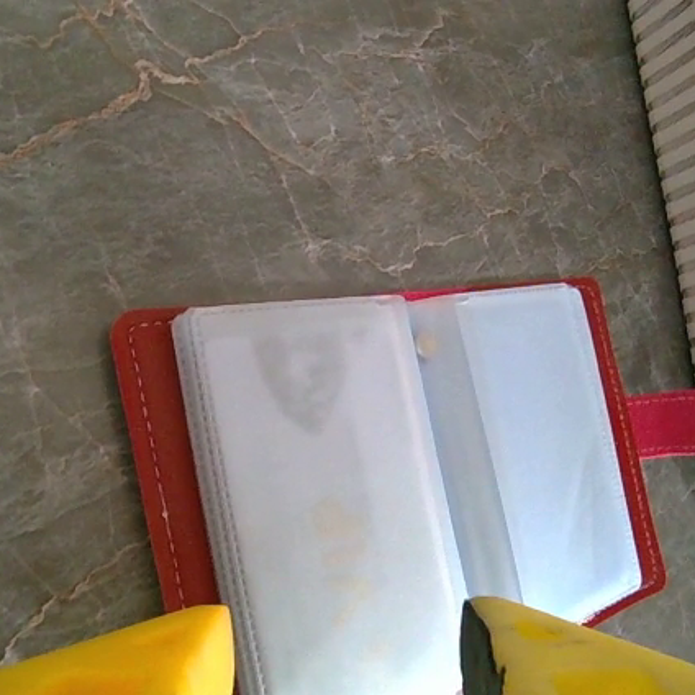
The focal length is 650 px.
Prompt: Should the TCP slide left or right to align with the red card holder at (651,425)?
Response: Right

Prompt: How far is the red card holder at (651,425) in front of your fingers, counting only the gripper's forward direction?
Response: 12.1 centimeters

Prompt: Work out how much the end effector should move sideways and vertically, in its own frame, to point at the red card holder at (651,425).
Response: 10.2 centimeters right and 3.0 centimeters down

